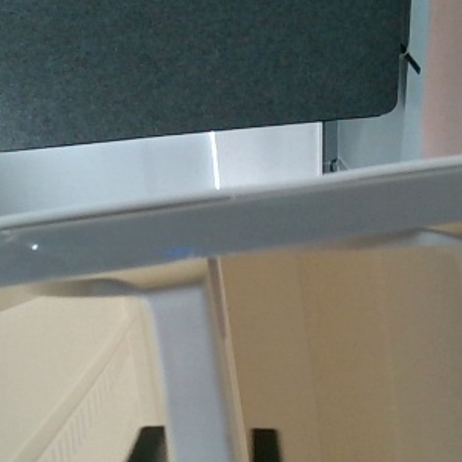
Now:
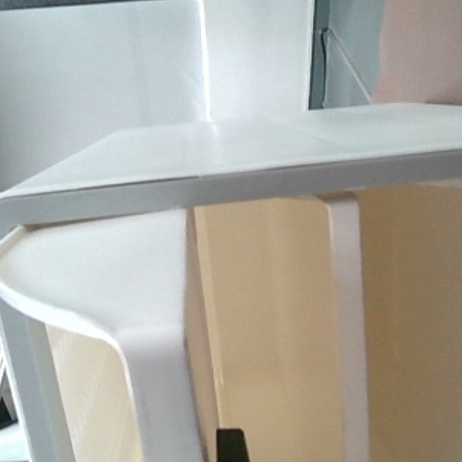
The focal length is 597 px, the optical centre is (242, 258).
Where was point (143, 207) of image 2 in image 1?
[129, 262]
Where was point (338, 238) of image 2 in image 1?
out of view
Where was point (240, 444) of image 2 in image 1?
on the gripper
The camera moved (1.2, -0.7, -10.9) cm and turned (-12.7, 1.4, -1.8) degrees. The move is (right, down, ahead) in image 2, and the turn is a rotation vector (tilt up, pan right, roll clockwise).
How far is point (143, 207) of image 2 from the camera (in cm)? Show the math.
In image 1: (129, 262)
Lens distortion: small
Corrected for the turn = (129, 262) rotated by (12.7, -1.4, 1.8) degrees = (113, 123)
Disparity in y = 123 − 207 = -84 px
Pixels from centre = 123 − 258 = -135 px
Depth = (focal length × move down − pixels from centre × move ahead) ÷ disparity = (597 × (-0.7) − (-135) × (-10.9)) ÷ (-84) = (-417.9 − 1471.5) ÷ (-84) = -1889.4 ÷ (-84) = 22.5 cm
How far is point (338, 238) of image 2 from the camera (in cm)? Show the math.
In image 1: out of view, so can't triangulate
Depth by eye ≈ 23.4 cm
